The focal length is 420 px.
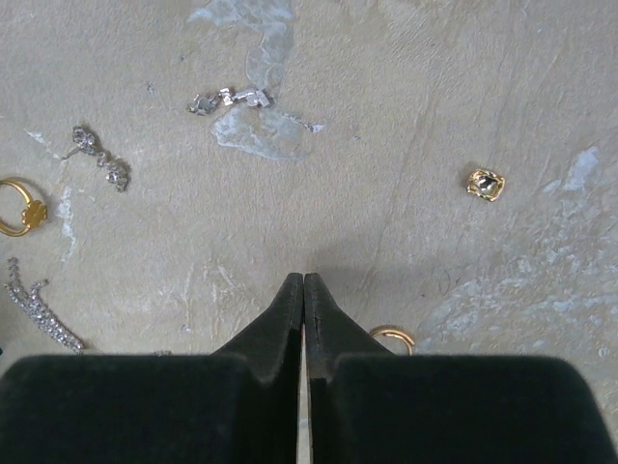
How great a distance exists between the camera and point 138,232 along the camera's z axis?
0.516 feet

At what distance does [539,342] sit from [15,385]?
180mm

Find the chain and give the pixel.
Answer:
(44, 311)

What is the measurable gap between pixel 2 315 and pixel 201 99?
4.84 inches

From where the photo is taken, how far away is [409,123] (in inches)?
5.64

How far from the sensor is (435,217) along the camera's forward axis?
15.2cm

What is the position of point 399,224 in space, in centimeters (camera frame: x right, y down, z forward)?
(3.3, -0.3, 15.4)

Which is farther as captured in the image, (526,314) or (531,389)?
(526,314)

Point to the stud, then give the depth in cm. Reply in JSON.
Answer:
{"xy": [484, 185], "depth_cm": 14.7}

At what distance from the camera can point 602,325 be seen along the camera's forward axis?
0.163 meters

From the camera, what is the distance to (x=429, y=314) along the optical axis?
0.538 feet

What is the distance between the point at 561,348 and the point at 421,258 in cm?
7.1

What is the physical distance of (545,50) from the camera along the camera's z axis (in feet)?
0.443

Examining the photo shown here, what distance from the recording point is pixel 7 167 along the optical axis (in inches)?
5.96

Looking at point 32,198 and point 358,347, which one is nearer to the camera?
point 358,347

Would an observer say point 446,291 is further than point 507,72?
Yes

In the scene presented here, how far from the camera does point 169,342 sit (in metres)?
0.171

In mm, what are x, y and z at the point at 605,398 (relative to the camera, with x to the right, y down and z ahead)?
(125, 70, 173)

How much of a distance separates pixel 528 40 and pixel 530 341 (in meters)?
0.111
